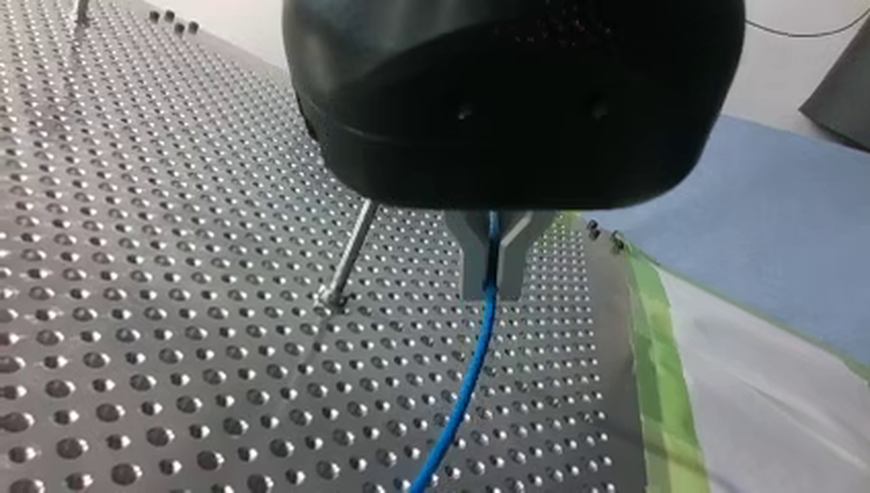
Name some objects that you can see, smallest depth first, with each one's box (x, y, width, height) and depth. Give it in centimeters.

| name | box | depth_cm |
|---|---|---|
| metal rod | [318, 199, 60, 107] | 34.8 |
| green tape | [630, 255, 80, 238] | 36.5 |
| green tape | [554, 212, 27, 18] | 68.7 |

